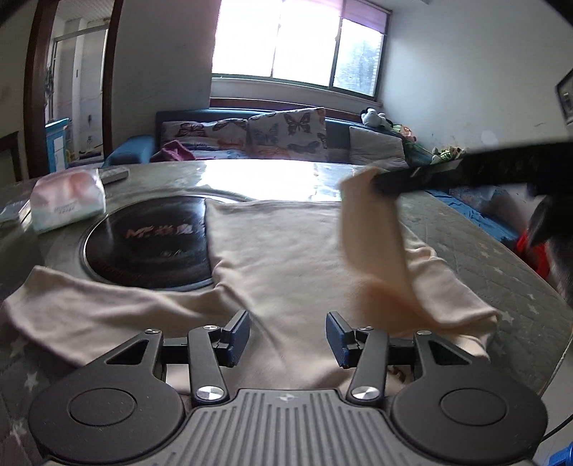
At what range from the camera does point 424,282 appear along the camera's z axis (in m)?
0.27

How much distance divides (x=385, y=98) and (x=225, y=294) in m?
3.35

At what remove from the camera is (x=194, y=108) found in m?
1.70

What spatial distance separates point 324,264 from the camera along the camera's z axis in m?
0.28

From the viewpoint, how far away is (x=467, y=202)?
5.628 feet

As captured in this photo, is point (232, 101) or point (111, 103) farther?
point (232, 101)

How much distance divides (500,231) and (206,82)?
236.3 cm

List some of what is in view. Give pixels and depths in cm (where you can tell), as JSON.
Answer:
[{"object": "remote", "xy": [115, 174], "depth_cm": 42.5}, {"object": "black induction hob", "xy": [150, 247], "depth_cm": 27.5}, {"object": "sleeve", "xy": [372, 229]}, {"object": "round table", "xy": [476, 240], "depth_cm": 42.4}]

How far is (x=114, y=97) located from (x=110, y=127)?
0.23 meters

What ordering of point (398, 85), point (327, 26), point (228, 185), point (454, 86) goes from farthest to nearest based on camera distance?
point (398, 85), point (327, 26), point (454, 86), point (228, 185)

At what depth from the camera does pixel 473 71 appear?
150.2 cm

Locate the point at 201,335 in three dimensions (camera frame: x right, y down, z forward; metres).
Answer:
(-0.033, 0.032, 0.094)

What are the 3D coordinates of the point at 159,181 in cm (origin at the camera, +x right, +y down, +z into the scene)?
(-24.4, -13.3, 44.8)

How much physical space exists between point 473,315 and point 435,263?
0.310 ft

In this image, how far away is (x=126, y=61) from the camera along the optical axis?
1270 mm

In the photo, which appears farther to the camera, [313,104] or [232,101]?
[313,104]

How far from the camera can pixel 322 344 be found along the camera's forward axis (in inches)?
7.12

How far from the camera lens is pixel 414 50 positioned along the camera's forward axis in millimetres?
2027
